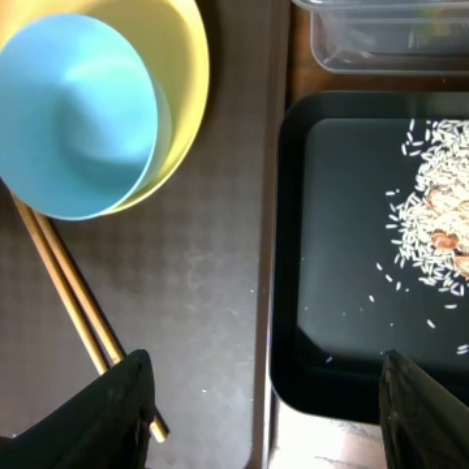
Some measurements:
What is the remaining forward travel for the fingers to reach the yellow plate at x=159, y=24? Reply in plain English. Along the tool axis, the yellow plate sits beyond the tool tip by 23.5 cm.
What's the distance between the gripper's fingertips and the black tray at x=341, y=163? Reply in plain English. Distance from the claw tips to the black tray at x=341, y=163 is estimated at 19.3 cm.
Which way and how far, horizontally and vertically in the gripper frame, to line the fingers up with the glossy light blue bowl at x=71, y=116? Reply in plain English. The in-plane displacement from the gripper axis to the glossy light blue bowl at x=71, y=116 amounts to 13.7 cm to the left and 2.2 cm up.
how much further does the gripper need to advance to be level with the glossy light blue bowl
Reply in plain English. The remaining forward travel before the fingers are even with the glossy light blue bowl is 23.4 cm.
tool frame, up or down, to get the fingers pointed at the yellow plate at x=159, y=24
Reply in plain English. In the gripper's frame, pointing straight at the yellow plate at x=159, y=24 requires the gripper to move up.
